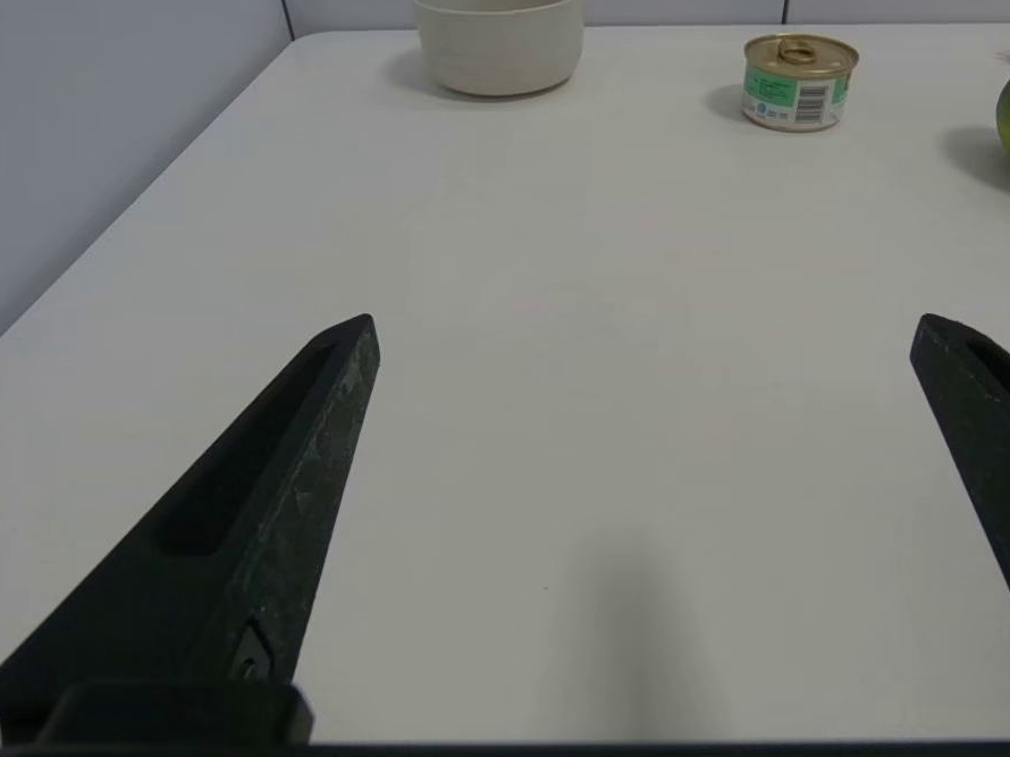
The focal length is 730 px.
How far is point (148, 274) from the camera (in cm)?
33.3
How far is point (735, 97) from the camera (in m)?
0.472
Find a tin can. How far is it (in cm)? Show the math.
Location: (799, 62)
Edges: (744, 79), (848, 85)
Span in the image = √((848 − 744)² + (85 − 79)²) = 104 px
True span ≈ 5.9 cm
Depth = focal length × true span ÷ span in the image = 730 × 5.9 ÷ 104 = 41.4 cm
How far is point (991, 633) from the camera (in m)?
0.190
